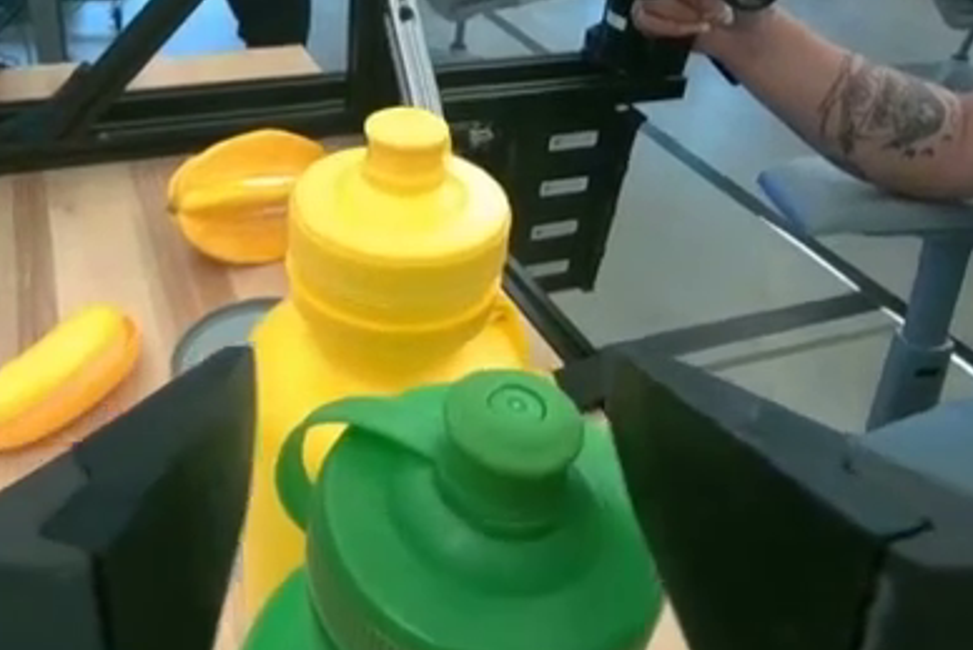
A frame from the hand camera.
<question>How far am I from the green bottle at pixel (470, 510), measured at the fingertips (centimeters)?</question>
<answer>The gap is 1.7 cm.</answer>
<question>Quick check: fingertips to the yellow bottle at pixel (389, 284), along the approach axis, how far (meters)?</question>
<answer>0.052 m or so.</answer>
